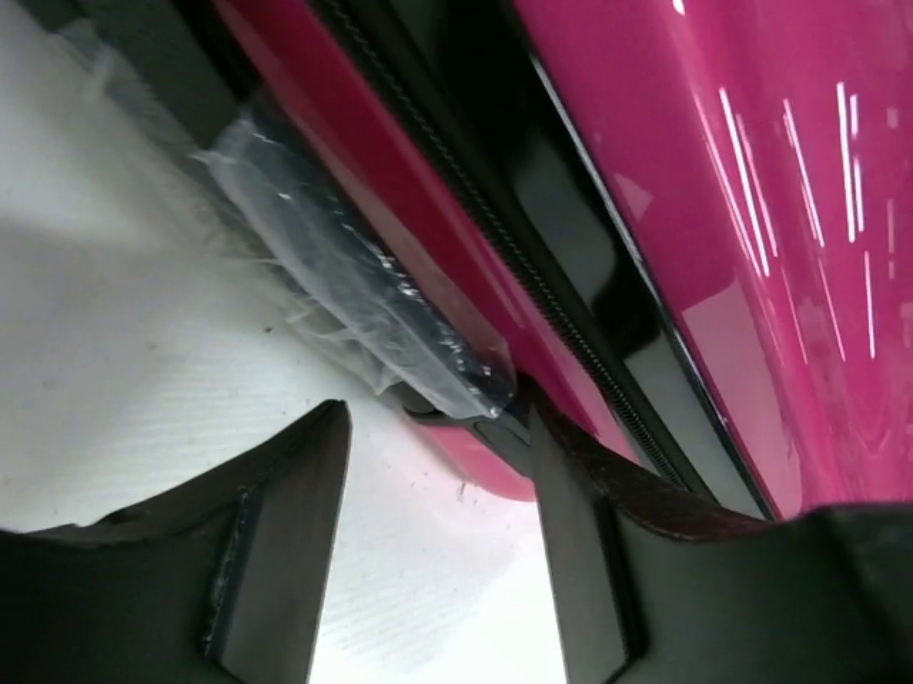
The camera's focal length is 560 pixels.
If I'm looking through this camera, how far away is the zip in cm? Round it.
approximately 9 centimetres
The gripper must shift which way to line up with the zip, left or right?
left
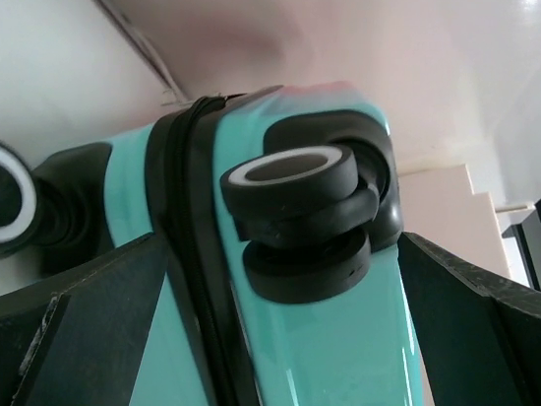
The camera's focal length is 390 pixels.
If I'm looking through this camera, how far away is the teal shell in cm? Round it.
approximately 21 centimetres
The gripper must shift which way to line up with the black wheel located at [312, 274], left or right?
right
